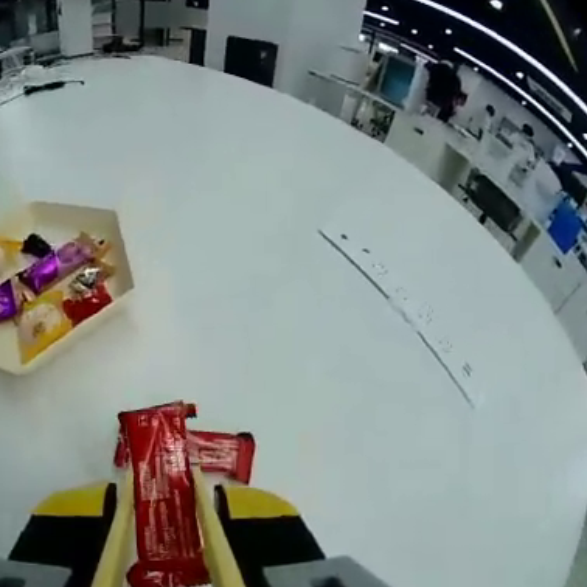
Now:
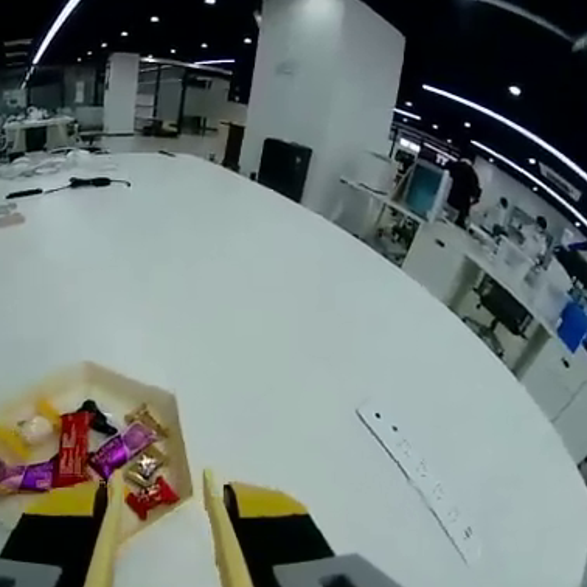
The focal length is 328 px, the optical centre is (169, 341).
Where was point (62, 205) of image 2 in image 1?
[18, 111]
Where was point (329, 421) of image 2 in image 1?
[289, 237]
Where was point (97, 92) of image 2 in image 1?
[50, 19]
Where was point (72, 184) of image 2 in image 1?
[25, 91]
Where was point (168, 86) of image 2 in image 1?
[125, 3]
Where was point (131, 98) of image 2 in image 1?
[86, 19]
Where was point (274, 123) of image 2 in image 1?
[235, 22]
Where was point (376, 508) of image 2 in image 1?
[353, 321]
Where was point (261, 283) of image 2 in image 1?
[214, 136]
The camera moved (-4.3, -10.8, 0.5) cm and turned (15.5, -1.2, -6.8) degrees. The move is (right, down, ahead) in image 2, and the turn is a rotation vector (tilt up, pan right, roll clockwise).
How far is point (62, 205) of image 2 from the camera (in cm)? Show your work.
Same point in image 1: (18, 111)
Lens distortion: too large to triangulate
Estimated depth ≈ 83.2 cm
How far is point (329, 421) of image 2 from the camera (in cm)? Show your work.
Same point in image 1: (289, 237)
Lens distortion: too large to triangulate
Estimated depth ≈ 37.0 cm
